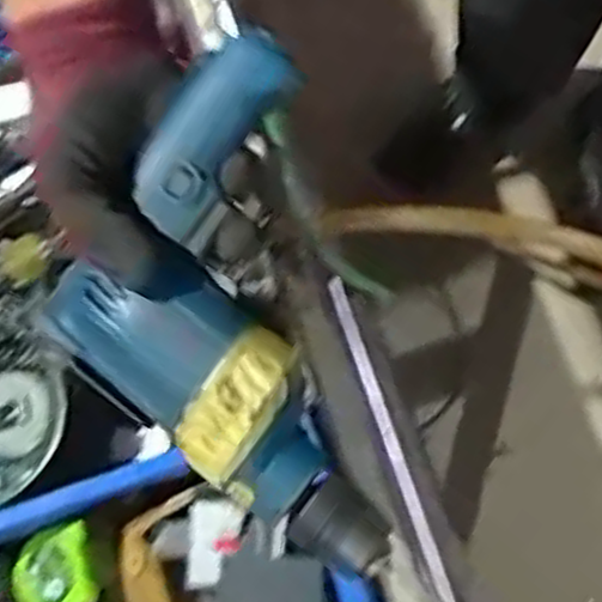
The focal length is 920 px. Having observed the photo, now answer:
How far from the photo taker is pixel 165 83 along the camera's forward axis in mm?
450

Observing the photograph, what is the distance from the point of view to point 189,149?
17.14 inches

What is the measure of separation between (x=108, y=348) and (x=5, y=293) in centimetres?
34.8

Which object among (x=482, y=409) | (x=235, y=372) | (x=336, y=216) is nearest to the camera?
(x=235, y=372)

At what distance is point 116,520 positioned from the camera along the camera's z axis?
671mm

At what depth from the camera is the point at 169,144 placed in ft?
1.433

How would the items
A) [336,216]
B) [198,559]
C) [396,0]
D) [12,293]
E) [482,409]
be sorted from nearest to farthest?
[336,216] < [198,559] < [12,293] < [482,409] < [396,0]

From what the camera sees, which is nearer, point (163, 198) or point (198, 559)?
point (163, 198)

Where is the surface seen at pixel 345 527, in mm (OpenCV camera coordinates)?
(20, 101, 413)

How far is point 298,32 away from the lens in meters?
1.460

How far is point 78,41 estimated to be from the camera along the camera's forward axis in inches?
16.71

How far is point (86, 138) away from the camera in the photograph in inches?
16.42

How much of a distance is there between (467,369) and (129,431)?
0.645m

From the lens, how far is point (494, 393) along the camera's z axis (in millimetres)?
1249

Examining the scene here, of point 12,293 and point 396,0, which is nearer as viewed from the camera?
point 12,293

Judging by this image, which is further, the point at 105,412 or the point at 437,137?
the point at 437,137

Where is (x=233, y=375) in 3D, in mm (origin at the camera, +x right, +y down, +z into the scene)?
(-30, 33, 408)

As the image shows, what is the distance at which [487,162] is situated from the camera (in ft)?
4.338

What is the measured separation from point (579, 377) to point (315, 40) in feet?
2.175

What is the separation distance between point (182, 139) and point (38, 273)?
34.7 cm

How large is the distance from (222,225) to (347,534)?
0.502ft

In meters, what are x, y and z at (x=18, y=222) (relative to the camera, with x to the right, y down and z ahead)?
(-0.235, -0.066, 0.760)

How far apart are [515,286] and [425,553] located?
794mm
